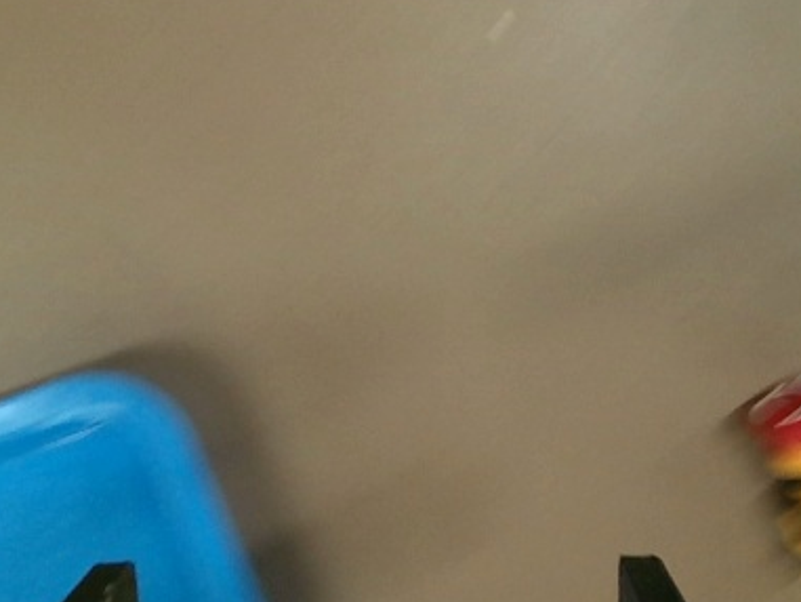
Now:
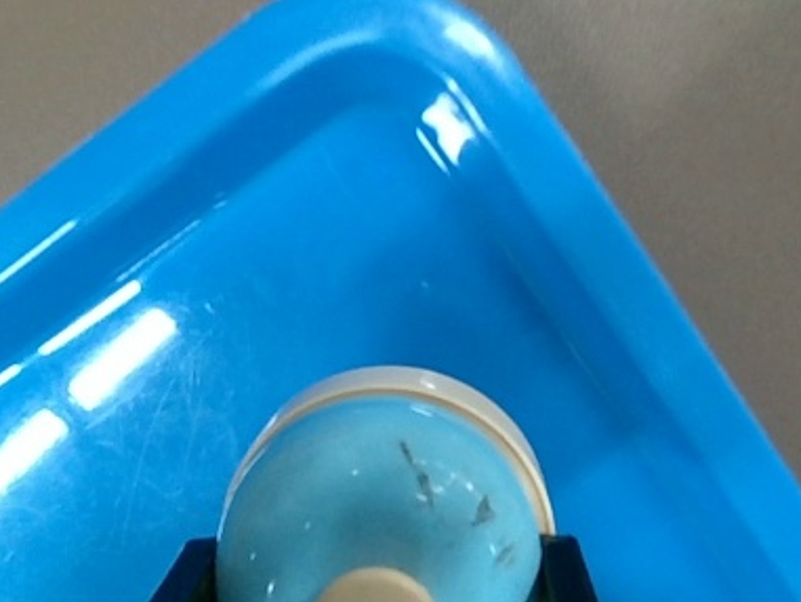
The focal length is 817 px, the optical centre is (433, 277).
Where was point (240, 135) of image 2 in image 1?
[20, 443]
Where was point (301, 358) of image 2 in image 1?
[29, 567]
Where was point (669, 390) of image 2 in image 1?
out of view
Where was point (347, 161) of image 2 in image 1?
[90, 457]
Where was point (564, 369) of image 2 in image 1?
out of view
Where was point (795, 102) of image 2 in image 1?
[366, 485]
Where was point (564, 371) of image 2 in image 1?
out of view
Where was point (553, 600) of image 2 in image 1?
on the gripper
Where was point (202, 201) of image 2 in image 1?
out of view
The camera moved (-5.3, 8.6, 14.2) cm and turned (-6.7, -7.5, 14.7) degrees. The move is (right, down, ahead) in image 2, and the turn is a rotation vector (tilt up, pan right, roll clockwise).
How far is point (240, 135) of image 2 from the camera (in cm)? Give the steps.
Match in image 1: (20, 443)
Lens distortion: small
With the camera's turn undone = (20, 443) rotated by (6.7, 7.5, -14.7) degrees = (192, 419)
Shift in y = 419 - 135 = 284 px
Pixels from centre = 419 - 277 = 142 px
Depth = (focal length * move down - pixels from centre * move ahead) / shift = (817 * 8.6 - 142 * 14.2) / 284 = (7026.2 - 2016.4) / 284 = 5009.8 / 284 = 17.6 cm
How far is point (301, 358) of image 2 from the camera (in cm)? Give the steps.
Match in image 1: (29, 567)
Lens distortion: small
With the camera's turn undone = (29, 567) rotated by (6.7, 7.5, -14.7) degrees = (232, 524)
Shift in y = 524 - 358 = 166 px
Pixels from centre = 524 - 277 = 247 px
Depth = (focal length * move down - pixels from centre * move ahead) / shift = (817 * 8.6 - 247 * 14.2) / 166 = (7026.2 - 3507.4) / 166 = 3518.8 / 166 = 21.2 cm
